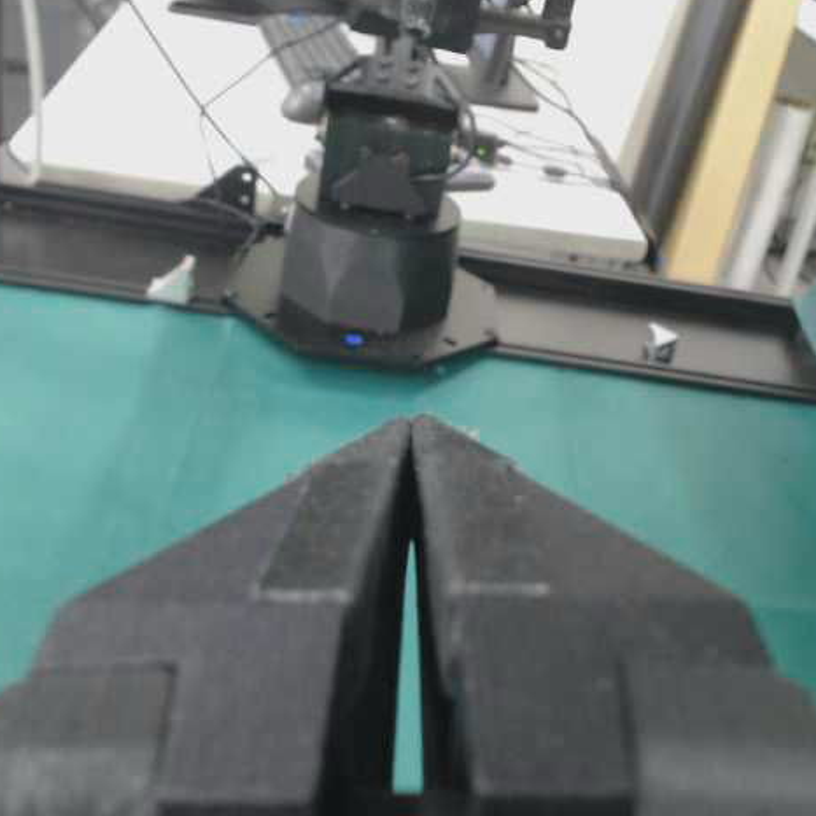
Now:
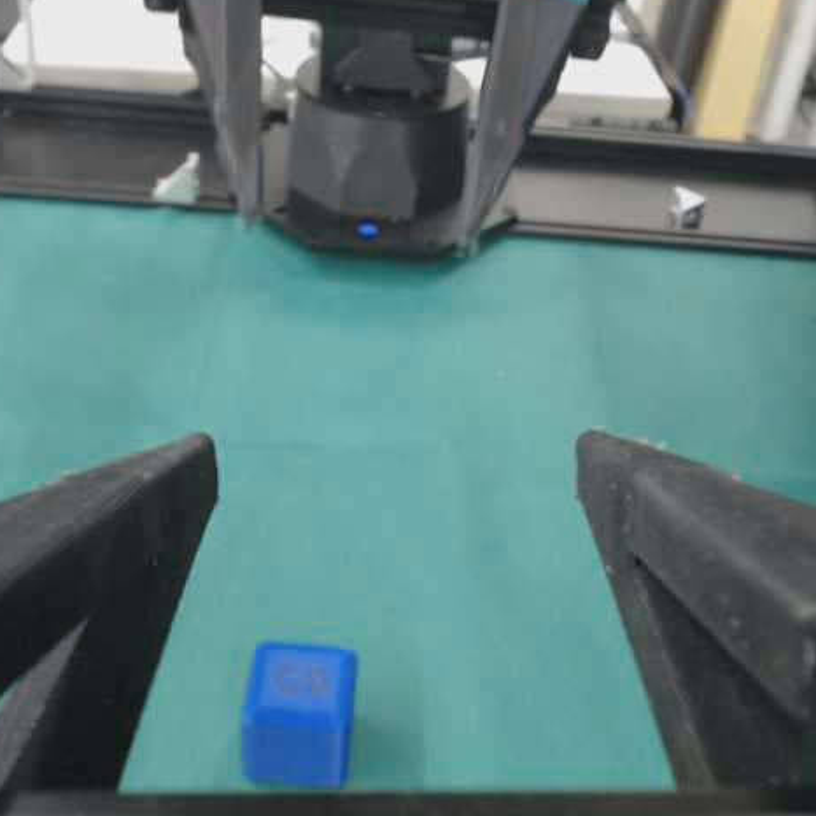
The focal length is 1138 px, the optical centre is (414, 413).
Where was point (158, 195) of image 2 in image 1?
[152, 293]
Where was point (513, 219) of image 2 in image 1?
[494, 341]
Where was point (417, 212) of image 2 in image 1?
[403, 327]
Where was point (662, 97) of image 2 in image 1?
[638, 240]
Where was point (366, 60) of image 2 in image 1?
[365, 181]
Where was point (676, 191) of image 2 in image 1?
[650, 327]
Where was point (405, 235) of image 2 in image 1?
[390, 348]
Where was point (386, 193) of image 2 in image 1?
[373, 306]
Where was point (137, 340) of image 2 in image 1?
[121, 429]
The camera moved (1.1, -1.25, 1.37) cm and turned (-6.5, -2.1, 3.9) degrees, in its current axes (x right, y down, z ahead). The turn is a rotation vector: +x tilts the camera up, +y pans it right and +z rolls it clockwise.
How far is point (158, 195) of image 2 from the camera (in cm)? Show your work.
Same point in image 1: (152, 293)
Lens distortion: small
With the camera's turn undone = (152, 293) rotated by (6.5, 2.1, -3.9) degrees = (179, 179)
Shift in x = 179 − 158 = 21 px
Pixels from centre = 179 − 414 = -235 px
Depth = (focal length × move right − pixels from centre × move ahead) ÷ shift = (1138 × 1.1 − (-235) × 1.37) ÷ 21 = (1251.8 − (-321.95)) ÷ 21 = 1573.75 ÷ 21 = 74.9 cm
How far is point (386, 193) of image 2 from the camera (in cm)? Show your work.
Same point in image 1: (373, 306)
Lens distortion: small
With the camera's turn undone = (373, 306) rotated by (6.5, 2.1, -3.9) degrees = (403, 176)
Shift in x = 403 − 386 = 17 px
Pixels from centre = 403 − 414 = -11 px
Depth = (focal length × move right − pixels from centre × move ahead) ÷ shift = (1138 × 1.1 − (-11) × 1.37) ÷ 17 = (1251.8 − (-15.07)) ÷ 17 = 1266.87 ÷ 17 = 74.5 cm
